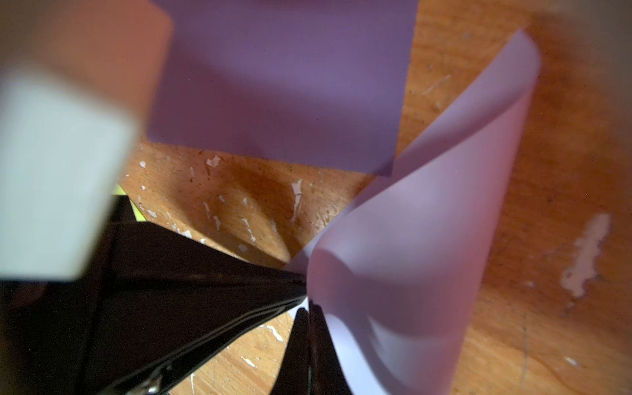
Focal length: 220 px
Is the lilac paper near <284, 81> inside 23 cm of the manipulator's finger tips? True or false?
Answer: true
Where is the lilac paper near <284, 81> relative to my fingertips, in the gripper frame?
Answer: 1.2 cm left, then 8.5 cm up, then 4.3 cm forward
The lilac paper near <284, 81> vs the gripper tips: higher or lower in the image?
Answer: higher
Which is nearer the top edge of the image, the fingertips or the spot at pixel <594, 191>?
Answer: the spot at pixel <594, 191>
